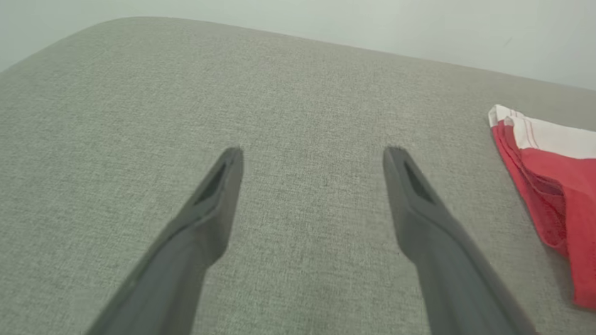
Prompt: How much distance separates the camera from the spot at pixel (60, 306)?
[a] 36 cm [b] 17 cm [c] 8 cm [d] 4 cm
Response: [b]

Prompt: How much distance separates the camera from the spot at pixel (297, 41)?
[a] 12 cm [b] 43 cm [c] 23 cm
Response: [b]

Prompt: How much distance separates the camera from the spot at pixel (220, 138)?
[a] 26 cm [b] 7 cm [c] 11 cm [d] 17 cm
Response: [a]

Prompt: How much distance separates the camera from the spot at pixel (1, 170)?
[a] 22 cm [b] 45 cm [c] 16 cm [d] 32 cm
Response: [a]

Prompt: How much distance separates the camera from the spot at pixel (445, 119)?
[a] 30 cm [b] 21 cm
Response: [a]

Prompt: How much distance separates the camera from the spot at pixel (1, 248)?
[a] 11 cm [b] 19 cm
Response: [b]

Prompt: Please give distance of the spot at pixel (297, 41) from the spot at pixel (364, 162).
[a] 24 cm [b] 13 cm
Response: [a]

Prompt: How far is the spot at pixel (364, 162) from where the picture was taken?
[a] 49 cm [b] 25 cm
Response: [b]

